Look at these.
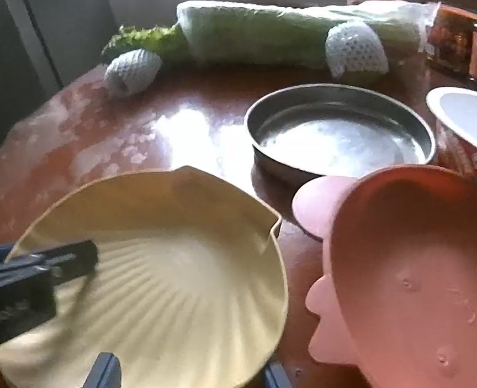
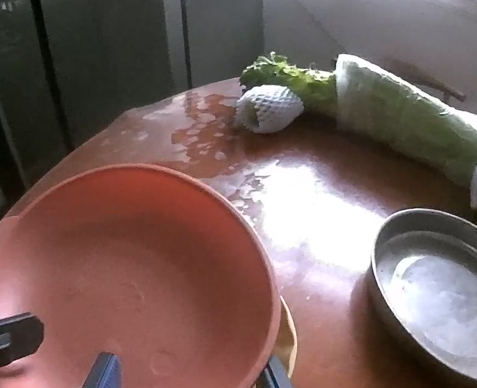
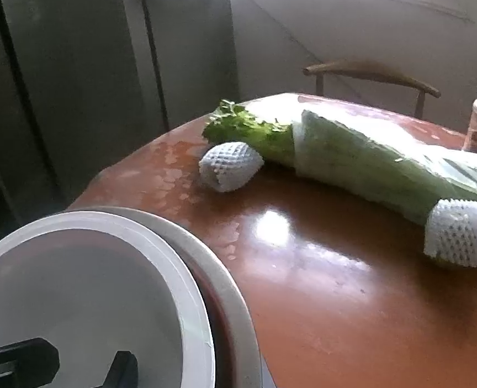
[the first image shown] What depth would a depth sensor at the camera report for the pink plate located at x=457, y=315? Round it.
13 centimetres
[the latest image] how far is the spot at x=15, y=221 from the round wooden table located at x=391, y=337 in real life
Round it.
170 centimetres
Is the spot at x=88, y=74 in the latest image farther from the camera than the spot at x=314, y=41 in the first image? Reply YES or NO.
YES
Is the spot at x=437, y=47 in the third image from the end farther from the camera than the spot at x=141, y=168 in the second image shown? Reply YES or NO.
YES
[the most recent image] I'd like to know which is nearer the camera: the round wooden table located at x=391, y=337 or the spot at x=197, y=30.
The round wooden table located at x=391, y=337
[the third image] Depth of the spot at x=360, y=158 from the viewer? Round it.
33 centimetres
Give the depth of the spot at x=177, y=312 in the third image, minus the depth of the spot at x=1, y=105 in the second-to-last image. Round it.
-110 centimetres
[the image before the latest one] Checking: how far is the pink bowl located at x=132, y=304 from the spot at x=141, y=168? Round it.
7 centimetres
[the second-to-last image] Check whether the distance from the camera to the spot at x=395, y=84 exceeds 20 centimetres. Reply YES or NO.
YES
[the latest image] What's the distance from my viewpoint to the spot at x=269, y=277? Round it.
28 centimetres
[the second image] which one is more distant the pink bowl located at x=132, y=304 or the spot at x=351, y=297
The spot at x=351, y=297
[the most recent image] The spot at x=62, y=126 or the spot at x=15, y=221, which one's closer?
The spot at x=62, y=126
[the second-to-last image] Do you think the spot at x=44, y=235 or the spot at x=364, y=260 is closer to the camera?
The spot at x=44, y=235
